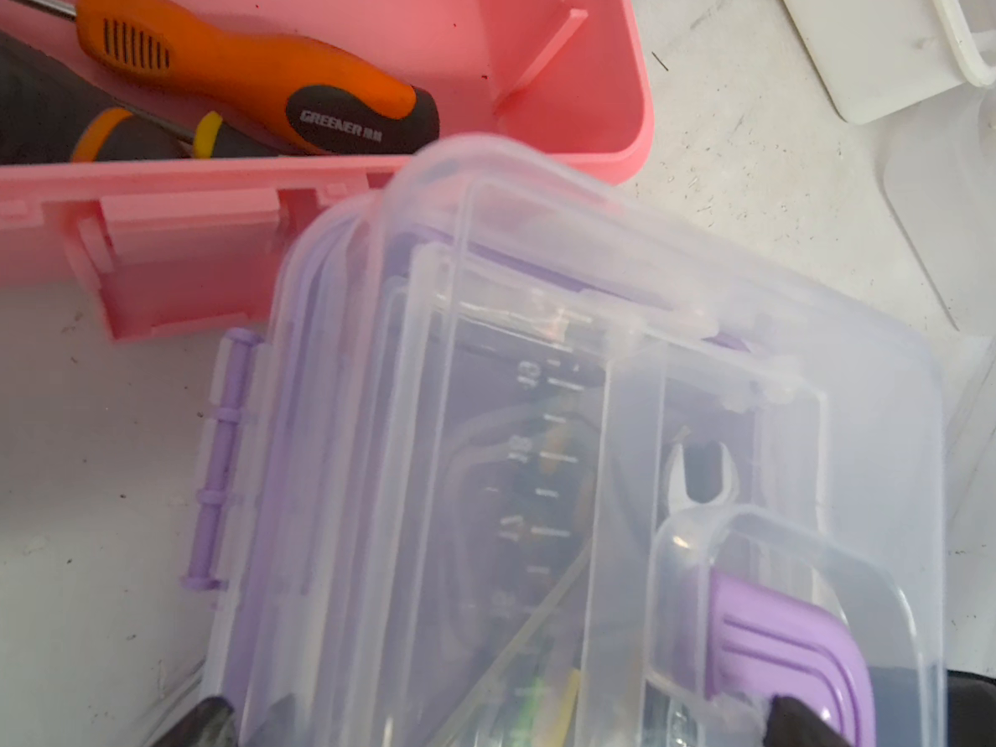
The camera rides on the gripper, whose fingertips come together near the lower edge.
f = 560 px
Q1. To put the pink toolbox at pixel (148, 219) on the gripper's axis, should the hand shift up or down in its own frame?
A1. Go up.

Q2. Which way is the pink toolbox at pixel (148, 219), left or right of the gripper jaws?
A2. The answer is left.

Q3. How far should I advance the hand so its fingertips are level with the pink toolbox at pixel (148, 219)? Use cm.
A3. Roughly 5.6 cm ahead of the tips.

